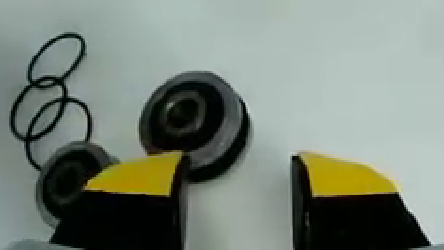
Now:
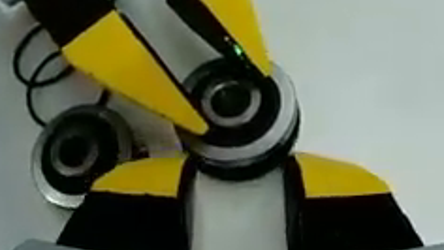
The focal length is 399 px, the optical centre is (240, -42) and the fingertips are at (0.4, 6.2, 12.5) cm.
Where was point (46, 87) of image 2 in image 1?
[40, 139]
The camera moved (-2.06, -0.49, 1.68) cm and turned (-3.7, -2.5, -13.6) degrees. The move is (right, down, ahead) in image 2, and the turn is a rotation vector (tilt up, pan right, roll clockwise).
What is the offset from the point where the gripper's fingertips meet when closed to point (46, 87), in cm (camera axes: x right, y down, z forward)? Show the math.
Same point in image 1: (40, 139)
Lens distortion: too large to triangulate
Estimated depth ≈ 16.3 cm
Right of the camera ≈ -9.0 cm
Down from the camera ≈ 6.0 cm
Offset = (right, down, depth) - fingertips = (-9.0, 6.0, 16.3) - (0.4, 6.2, 12.5) = (-9.4, -0.2, 3.8) cm
Would the fingertips close on that exact spot? no
